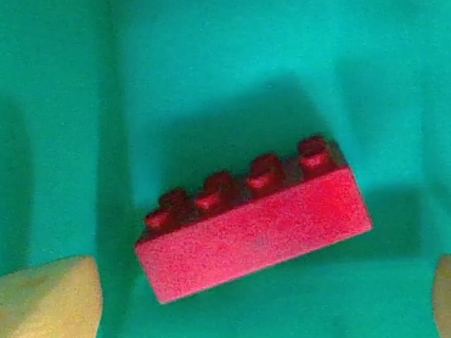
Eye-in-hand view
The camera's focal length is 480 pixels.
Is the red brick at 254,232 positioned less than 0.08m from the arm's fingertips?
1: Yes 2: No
1
